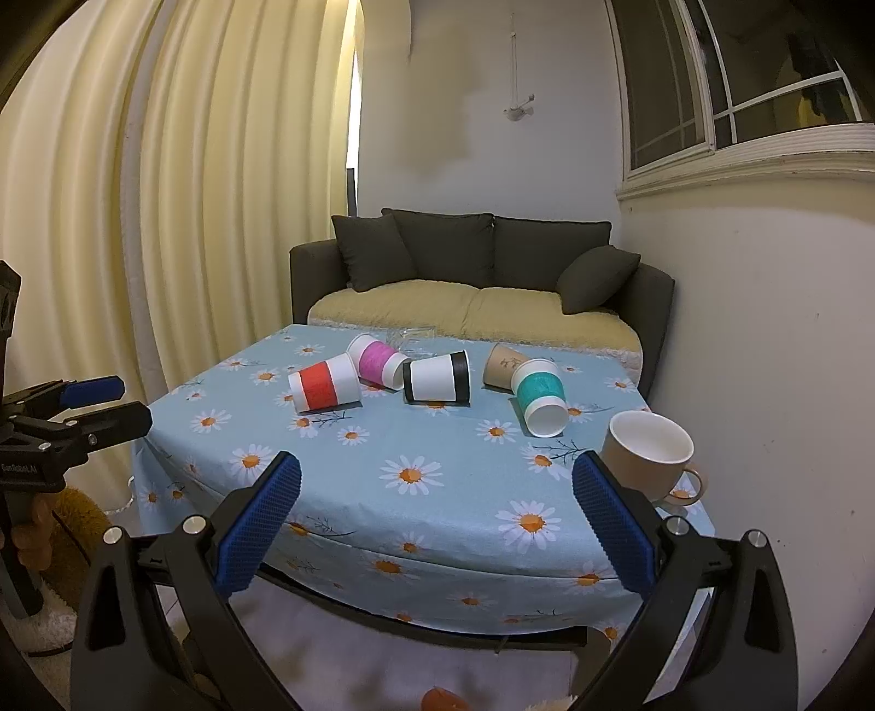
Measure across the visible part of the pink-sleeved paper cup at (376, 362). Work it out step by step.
Actual size: about 6.2 cm
Edge pixels: (367, 380), (386, 344)
Size in the image = sqrt((386 - 367)^2 + (380 - 344)^2) = 41 px
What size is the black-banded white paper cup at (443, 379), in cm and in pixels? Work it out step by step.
Actual size: about 9.1 cm
Edge pixels: (403, 383), (470, 377)
Size in the image = sqrt((470 - 403)^2 + (383 - 377)^2) = 67 px
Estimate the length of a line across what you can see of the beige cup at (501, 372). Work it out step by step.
Actual size: about 6.3 cm
Edge pixels: (495, 387), (512, 349)
Size in the image = sqrt((512 - 495)^2 + (387 - 349)^2) = 42 px
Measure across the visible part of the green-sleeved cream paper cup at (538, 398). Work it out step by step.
Actual size: about 5.9 cm
Edge pixels: (519, 404), (564, 392)
Size in the image = sqrt((564 - 519)^2 + (404 - 392)^2) = 47 px
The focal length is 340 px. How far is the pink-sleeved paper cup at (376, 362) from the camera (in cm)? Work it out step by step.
Depth = focal length * actual size / size in the image = 340 * 6.2 / 41 = 51.4 cm
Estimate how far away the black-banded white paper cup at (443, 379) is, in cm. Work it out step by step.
Depth = focal length * actual size / size in the image = 340 * 9.1 / 67 = 46.2 cm
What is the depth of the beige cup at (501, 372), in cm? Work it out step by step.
Depth = focal length * actual size / size in the image = 340 * 6.3 / 42 = 51.0 cm
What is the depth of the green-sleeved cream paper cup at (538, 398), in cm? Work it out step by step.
Depth = focal length * actual size / size in the image = 340 * 5.9 / 47 = 42.7 cm
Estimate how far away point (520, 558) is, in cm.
25.8
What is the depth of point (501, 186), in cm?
146.6
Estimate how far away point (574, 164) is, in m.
1.325
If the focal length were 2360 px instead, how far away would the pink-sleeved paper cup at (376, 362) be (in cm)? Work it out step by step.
Depth = focal length * actual size / size in the image = 2360 * 6.2 / 41 = 356.9 cm
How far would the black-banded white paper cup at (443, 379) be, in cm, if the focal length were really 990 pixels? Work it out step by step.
Depth = focal length * actual size / size in the image = 990 * 9.1 / 67 = 134.5 cm
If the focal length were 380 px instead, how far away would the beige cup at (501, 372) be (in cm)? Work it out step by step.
Depth = focal length * actual size / size in the image = 380 * 6.3 / 42 = 57.0 cm
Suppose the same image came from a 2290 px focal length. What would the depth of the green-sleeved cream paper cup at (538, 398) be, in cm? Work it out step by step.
Depth = focal length * actual size / size in the image = 2290 * 5.9 / 47 = 287.5 cm
